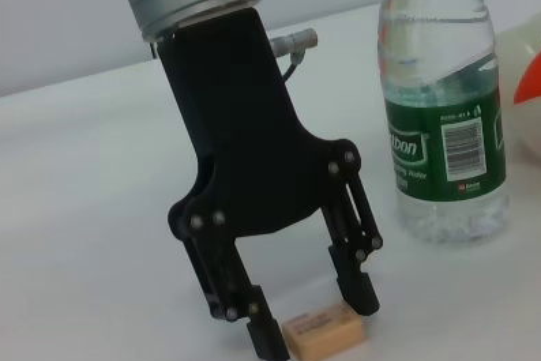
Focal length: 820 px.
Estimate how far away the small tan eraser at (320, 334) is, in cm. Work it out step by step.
Real size ≈ 3.5 cm
Edges: (289, 347), (361, 317)
Size in the image = √((361 − 289)² + (347 − 317)²) = 78 px
Depth = focal length × real size ÷ size in the image = 820 × 3.5 ÷ 78 = 36.8 cm
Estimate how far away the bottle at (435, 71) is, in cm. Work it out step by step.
Real size ≈ 5.9 cm
Edges: (380, 79), (497, 64)
Size in the image = √((497 − 380)² + (79 − 64)²) = 118 px
Depth = focal length × real size ÷ size in the image = 820 × 5.9 ÷ 118 = 41.0 cm
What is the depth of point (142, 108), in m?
0.752
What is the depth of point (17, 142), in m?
0.725
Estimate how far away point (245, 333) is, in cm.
39.4
